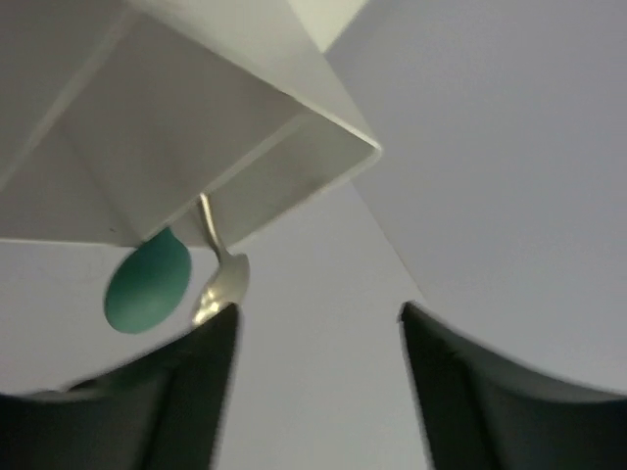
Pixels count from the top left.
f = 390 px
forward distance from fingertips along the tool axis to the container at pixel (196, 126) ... 30 millimetres
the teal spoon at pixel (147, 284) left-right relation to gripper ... Left
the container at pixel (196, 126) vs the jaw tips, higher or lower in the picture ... Higher
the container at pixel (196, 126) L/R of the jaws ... Left
